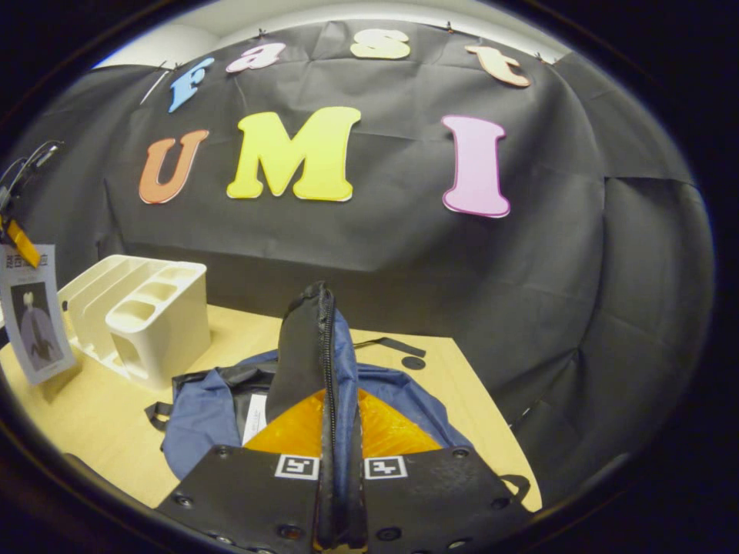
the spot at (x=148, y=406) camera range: 0.225 m
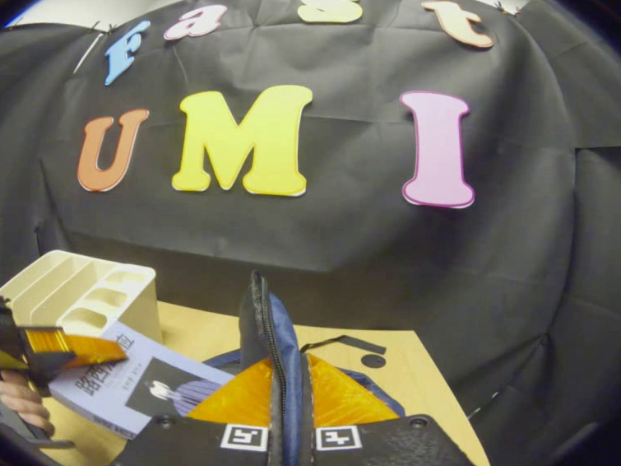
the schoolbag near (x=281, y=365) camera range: 0.113 m
